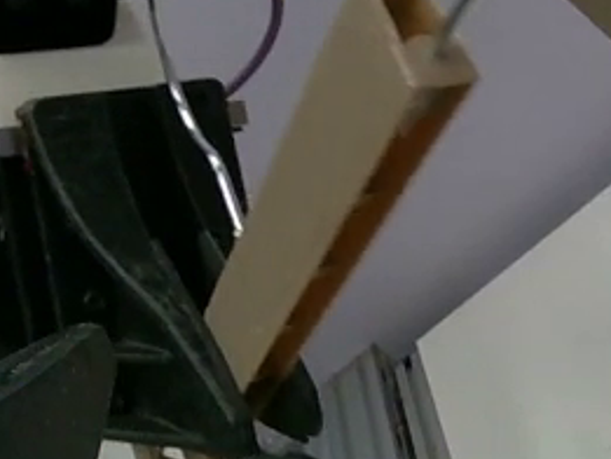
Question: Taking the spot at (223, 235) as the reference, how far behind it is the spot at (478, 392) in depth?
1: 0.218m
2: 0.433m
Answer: 2

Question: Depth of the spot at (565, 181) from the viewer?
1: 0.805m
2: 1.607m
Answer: 1

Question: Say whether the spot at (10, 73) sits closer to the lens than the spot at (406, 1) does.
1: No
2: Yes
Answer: 1

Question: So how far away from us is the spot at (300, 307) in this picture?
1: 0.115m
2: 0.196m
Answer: 2

